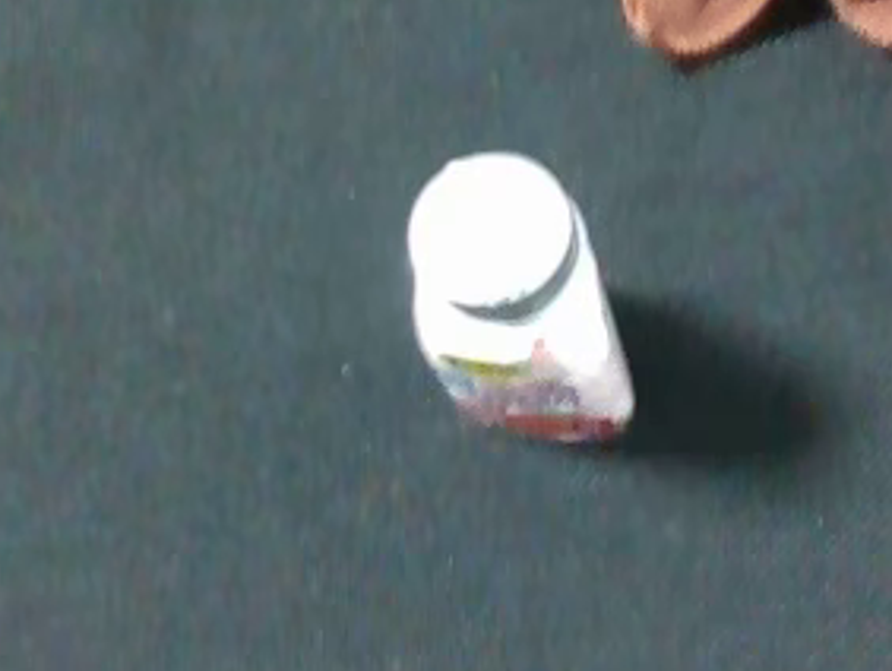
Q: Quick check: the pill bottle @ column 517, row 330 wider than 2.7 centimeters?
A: Yes.
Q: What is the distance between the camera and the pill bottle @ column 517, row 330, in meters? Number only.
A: 0.366
